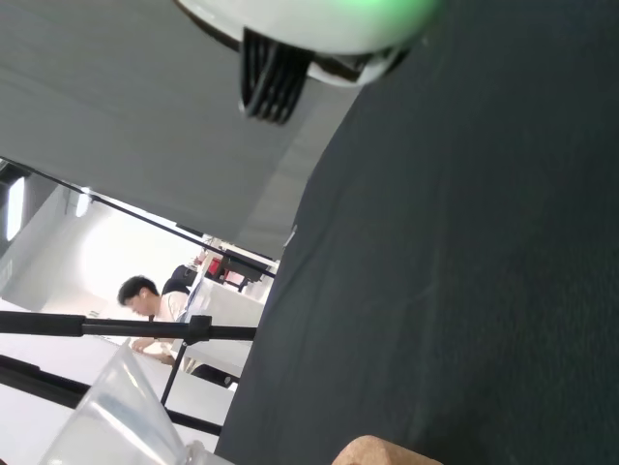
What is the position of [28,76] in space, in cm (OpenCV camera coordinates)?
(-62.0, -34.5, 130.7)

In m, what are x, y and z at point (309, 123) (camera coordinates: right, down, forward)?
(-0.004, -0.240, 1.286)

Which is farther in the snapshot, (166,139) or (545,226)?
(166,139)

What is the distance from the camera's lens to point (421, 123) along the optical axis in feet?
1.548

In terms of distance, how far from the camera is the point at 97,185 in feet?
5.177

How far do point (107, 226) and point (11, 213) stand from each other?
0.882m

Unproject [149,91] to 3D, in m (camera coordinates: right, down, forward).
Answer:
(-0.347, -0.304, 1.271)

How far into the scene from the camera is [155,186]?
154.3cm

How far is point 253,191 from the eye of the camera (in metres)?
1.491

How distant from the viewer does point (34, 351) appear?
1.697 metres

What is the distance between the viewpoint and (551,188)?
9.34 inches

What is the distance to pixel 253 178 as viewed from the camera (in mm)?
1455

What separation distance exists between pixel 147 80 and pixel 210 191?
355 millimetres

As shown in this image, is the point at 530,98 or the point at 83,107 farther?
the point at 83,107

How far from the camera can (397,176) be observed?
0.467m

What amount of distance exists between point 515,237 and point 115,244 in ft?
20.317

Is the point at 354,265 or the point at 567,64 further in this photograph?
the point at 354,265

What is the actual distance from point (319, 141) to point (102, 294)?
5.198m

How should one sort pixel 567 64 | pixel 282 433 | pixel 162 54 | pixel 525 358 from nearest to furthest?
1. pixel 525 358
2. pixel 567 64
3. pixel 282 433
4. pixel 162 54

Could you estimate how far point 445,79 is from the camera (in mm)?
461

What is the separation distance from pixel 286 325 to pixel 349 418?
0.951ft

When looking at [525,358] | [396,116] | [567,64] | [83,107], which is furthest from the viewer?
[83,107]

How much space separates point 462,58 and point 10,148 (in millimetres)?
1385
